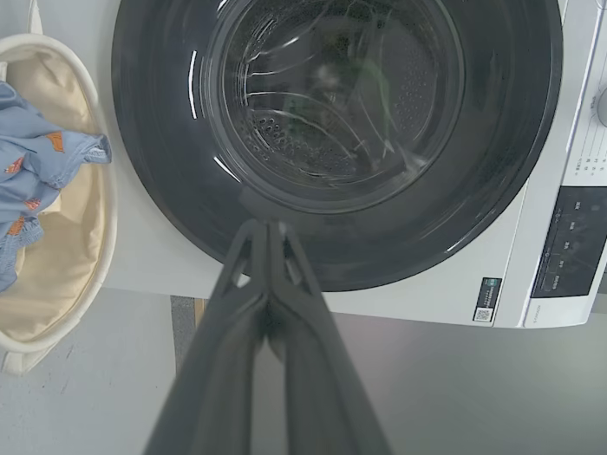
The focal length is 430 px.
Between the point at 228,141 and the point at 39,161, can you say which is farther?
the point at 228,141

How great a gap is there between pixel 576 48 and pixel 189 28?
0.40 meters

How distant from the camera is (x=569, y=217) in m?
0.48

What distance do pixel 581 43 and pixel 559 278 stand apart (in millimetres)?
266

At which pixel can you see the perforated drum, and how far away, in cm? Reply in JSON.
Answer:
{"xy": [334, 82], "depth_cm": 50.6}

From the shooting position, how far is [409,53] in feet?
1.56

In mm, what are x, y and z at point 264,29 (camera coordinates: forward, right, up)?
(484, -45, 236)

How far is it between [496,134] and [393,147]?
0.369 ft

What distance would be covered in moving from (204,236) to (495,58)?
385 millimetres

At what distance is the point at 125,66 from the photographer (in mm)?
436

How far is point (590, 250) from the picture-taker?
19.67 inches

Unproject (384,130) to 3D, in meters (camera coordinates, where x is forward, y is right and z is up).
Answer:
(0.507, 0.098, 0.117)

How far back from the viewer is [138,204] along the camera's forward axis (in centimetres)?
54.5

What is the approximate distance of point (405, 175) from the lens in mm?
510

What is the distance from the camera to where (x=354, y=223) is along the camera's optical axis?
52.6 cm

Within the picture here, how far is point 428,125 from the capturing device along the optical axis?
1.619ft

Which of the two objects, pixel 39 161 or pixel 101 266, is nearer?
pixel 39 161
